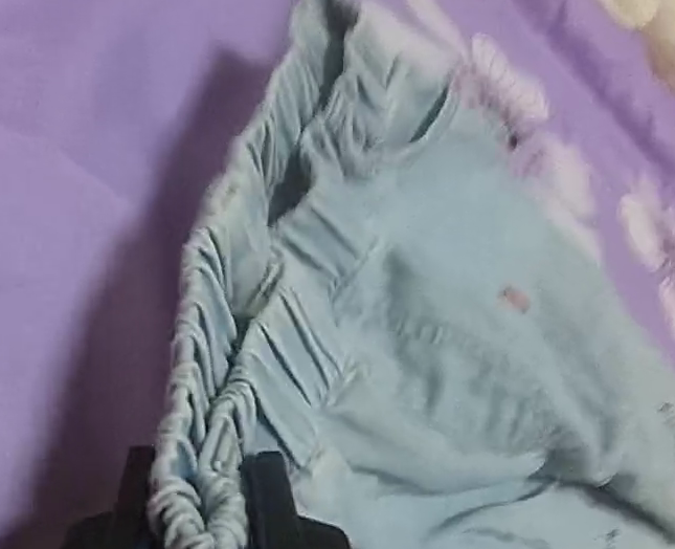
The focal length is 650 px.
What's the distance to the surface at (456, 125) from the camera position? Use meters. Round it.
Maybe 0.27 m.

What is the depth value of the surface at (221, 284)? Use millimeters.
Maybe 134 mm.

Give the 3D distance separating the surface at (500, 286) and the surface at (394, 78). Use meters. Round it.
approx 0.09 m

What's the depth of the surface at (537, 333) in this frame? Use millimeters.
Roughly 243 mm from the viewpoint.

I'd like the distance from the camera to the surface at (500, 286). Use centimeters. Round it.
Roughly 24 cm.

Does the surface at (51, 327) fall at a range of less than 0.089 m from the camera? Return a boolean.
false

